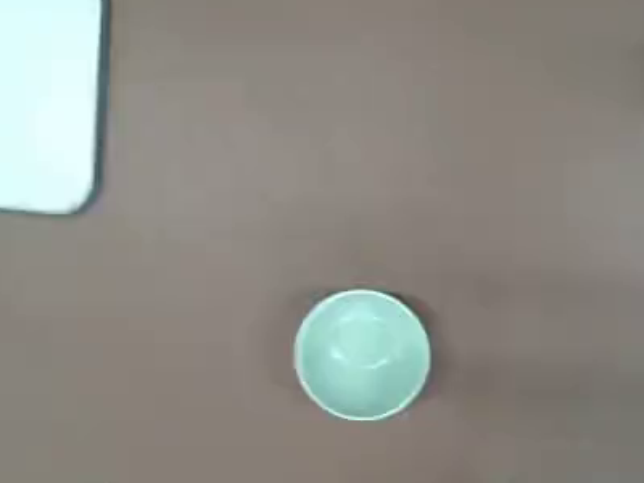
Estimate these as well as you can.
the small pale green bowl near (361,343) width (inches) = 5
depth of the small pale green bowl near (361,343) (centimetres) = 60
